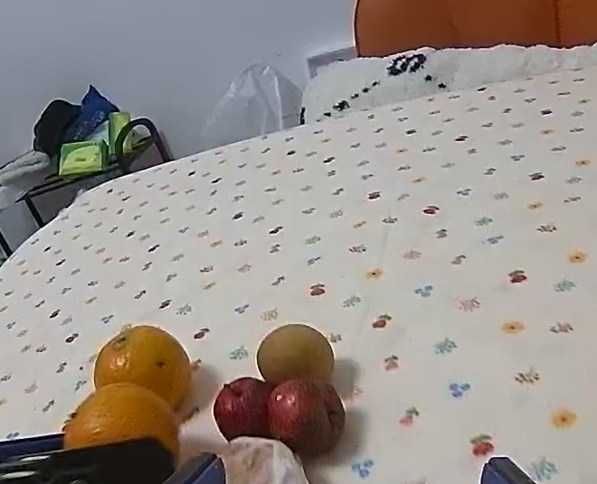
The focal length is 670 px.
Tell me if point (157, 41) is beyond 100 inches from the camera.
No.
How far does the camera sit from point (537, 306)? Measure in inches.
9.2 inches from the camera.
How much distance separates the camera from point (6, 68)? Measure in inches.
Roughly 78.2 inches.
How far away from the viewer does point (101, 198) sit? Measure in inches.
Maybe 21.6 inches.
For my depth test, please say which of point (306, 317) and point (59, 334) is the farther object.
Point (59, 334).
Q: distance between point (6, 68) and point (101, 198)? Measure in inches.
Straight line: 67.6 inches.
